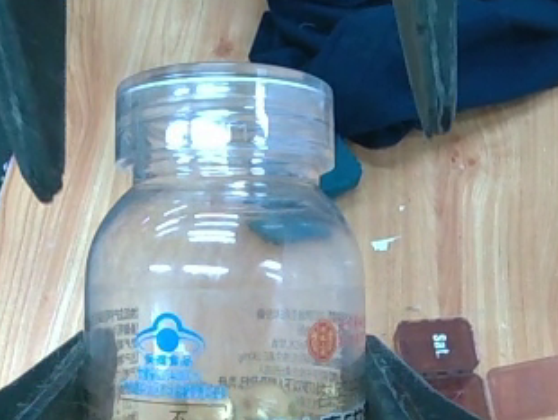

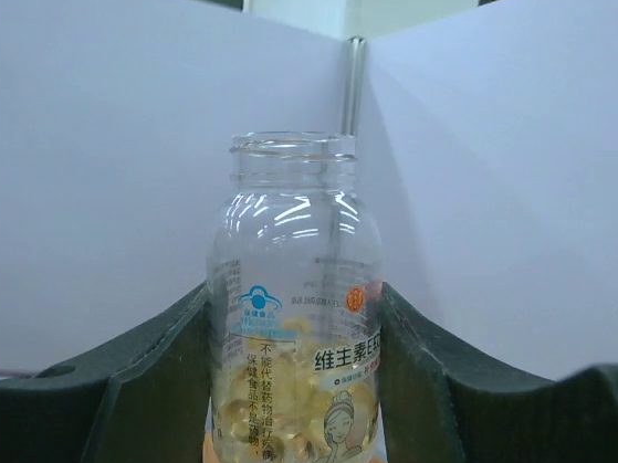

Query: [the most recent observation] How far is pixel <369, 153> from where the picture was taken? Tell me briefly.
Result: Roughly 88.6 centimeters.
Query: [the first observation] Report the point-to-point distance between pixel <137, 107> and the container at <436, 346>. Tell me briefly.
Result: Looks like 27.0 centimeters.
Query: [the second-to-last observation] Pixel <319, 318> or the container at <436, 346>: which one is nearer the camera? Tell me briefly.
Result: Pixel <319, 318> is closer to the camera.
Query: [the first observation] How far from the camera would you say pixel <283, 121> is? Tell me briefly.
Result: Somewhere near 11.1 centimeters.
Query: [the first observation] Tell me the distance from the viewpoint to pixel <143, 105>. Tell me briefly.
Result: It's roughly 11.3 centimeters from the lens.
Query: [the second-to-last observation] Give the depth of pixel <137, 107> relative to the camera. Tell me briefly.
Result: About 11.4 centimeters from the camera.
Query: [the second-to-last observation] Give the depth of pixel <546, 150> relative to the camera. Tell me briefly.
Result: The depth is 44.9 centimeters.
